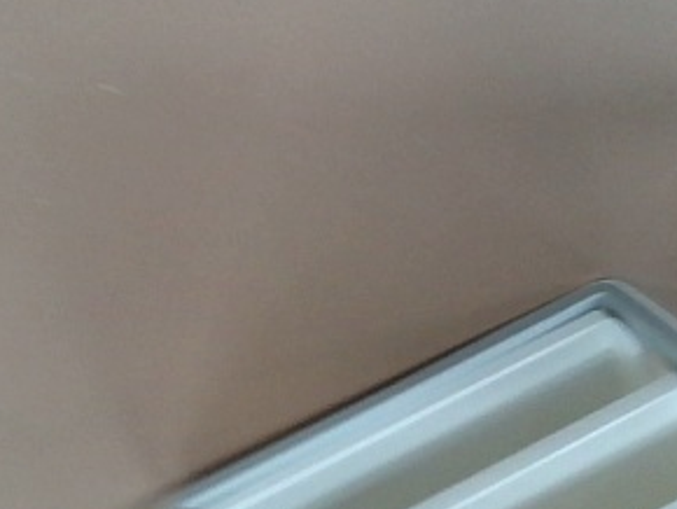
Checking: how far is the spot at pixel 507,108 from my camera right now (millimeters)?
454
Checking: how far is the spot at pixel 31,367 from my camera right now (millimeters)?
438
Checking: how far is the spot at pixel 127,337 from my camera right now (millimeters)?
446
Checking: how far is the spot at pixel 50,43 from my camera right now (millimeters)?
374
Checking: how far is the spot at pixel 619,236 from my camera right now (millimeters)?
513
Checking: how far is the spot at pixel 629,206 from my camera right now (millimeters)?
505
